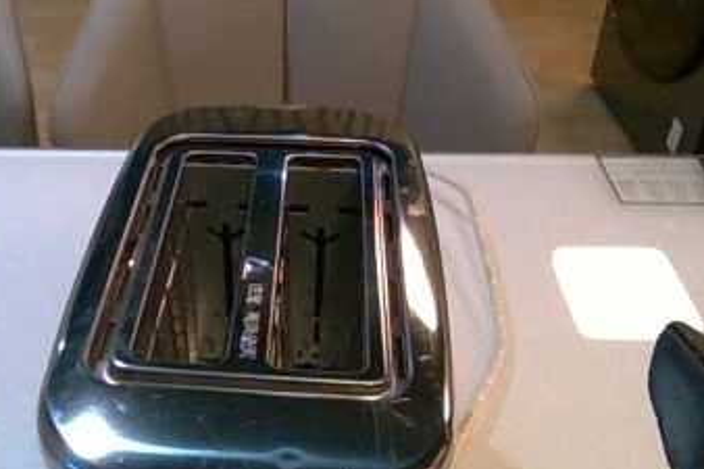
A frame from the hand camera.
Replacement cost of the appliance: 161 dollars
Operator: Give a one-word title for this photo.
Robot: Toaster
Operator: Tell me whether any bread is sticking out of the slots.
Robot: No, there isn't any.
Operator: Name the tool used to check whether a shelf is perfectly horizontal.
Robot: A spirit level
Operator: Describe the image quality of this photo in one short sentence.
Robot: The photo is a bit grainy and soft, with bright glare in places.
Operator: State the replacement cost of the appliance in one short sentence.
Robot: The replacement cost is 161 dollars.
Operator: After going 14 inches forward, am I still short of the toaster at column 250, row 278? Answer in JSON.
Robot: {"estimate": false}
